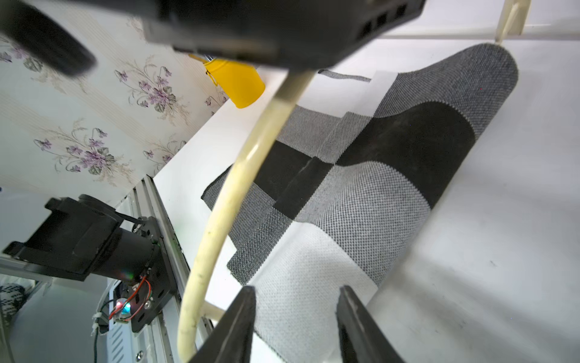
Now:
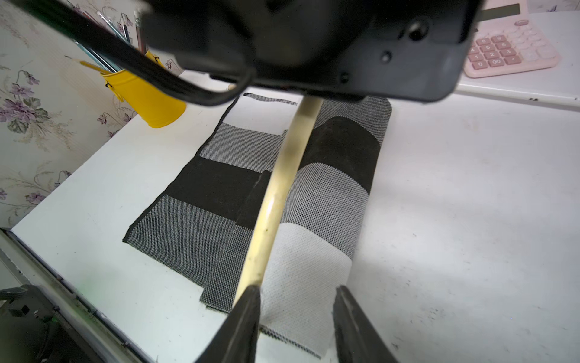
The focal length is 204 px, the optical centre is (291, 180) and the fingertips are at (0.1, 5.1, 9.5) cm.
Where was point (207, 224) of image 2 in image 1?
[256, 199]
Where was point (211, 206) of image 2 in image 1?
[263, 183]
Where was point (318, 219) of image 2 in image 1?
[343, 225]
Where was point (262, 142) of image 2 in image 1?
[323, 125]
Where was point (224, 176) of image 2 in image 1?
[280, 156]
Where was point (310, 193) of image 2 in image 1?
[345, 193]
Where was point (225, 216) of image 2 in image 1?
[271, 195]
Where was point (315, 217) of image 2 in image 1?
[340, 223]
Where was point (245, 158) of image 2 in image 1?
[302, 141]
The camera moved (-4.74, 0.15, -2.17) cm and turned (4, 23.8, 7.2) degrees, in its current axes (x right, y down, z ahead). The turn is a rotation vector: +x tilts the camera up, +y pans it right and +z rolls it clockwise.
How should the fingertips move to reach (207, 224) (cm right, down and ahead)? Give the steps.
In image 1: (256, 199)
Lens distortion: small
With the camera's turn undone = (256, 199) rotated by (-4, -23.8, -7.2) degrees = (160, 230)
Disparity in x = 160 - 207 = -47 px
Pixels from centre = 160 - 291 = -131 px
Depth = (focal length * move right - pixels from centre * move ahead) / disparity = (204 * (-4.74) - (-131) * (-2.17)) / (-47) = (-966.96 - 284.27) / (-47) = -1251.23 / (-47) = 26.6 cm
Right of the camera: about -11.0 cm
Down from the camera: about 5.3 cm
From the fingertips = (right, down, depth) - fingertips = (-11.0, 5.3, 26.6) - (0.1, 5.1, 9.5) = (-11.1, 0.2, 17.1) cm
Between the fingers? no
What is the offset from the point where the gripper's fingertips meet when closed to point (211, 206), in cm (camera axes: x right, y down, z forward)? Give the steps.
In image 1: (263, 183)
Lens distortion: small
With the camera's turn undone = (263, 183) rotated by (-4, -23.8, -7.2) degrees = (167, 209)
Disparity in x = 167 - 211 = -44 px
Pixels from centre = 167 - 291 = -124 px
Depth = (focal length * move right - pixels from centre * move ahead) / disparity = (204 * (-4.74) - (-124) * (-2.17)) / (-44) = (-966.96 - 269.08) / (-44) = -1236.04 / (-44) = 28.1 cm
Right of the camera: about -11.2 cm
Down from the camera: about 3.4 cm
From the fingertips = (right, down, depth) - fingertips = (-11.2, 3.4, 28.1) - (0.1, 5.1, 9.5) = (-11.3, -1.7, 18.6) cm
Between the fingers? no
